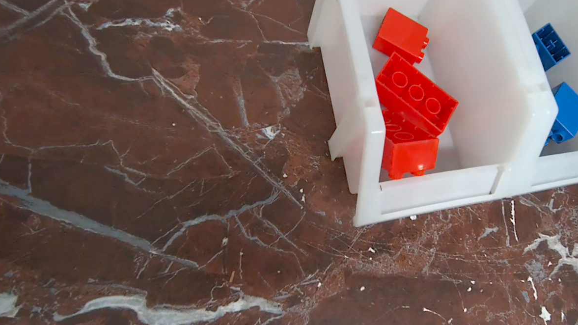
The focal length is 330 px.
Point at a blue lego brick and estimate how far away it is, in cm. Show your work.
Location: (552, 51)
Edge pixels: (537, 30), (558, 62)
Span in pixels = sqrt((558 - 537)^2 + (62 - 30)^2) = 38 px
Real span: about 3.2 cm
Distance = focal length * real span / span in pixels = 330 * 3.2 / 38 = 27.8 cm
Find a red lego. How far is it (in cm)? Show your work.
Location: (401, 35)
Edge pixels: (380, 27), (424, 47)
Span in pixels = sqrt((424 - 380)^2 + (47 - 27)^2) = 48 px
Real span: about 4.1 cm
Distance = focal length * real span / span in pixels = 330 * 4.1 / 48 = 28.2 cm
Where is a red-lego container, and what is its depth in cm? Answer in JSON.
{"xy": [411, 147], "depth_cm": 19.9}
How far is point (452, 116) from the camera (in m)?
0.280
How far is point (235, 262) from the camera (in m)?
0.216
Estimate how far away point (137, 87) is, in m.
0.231
